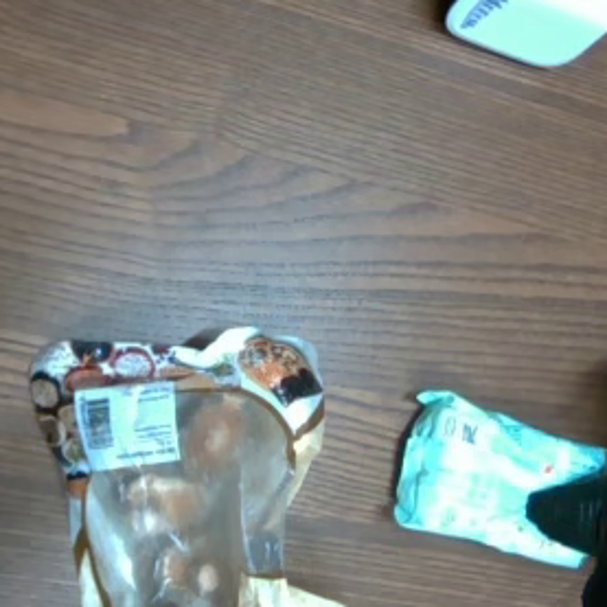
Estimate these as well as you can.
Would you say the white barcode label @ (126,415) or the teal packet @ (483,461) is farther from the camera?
The teal packet is deeper.

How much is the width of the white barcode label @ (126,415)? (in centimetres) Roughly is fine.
I'd estimate 5 cm.

